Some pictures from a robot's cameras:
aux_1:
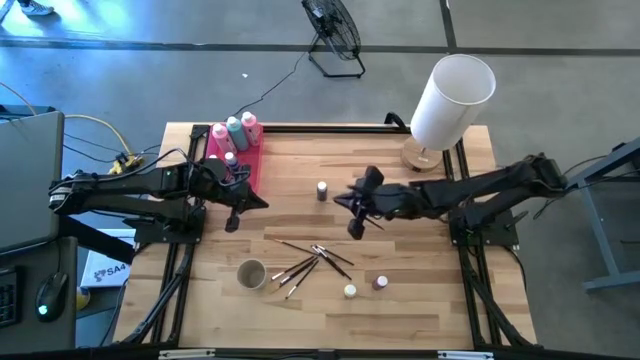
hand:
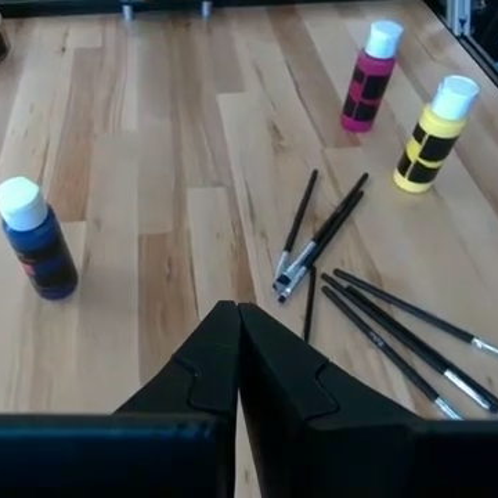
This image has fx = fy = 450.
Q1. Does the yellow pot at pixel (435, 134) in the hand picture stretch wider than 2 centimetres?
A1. yep

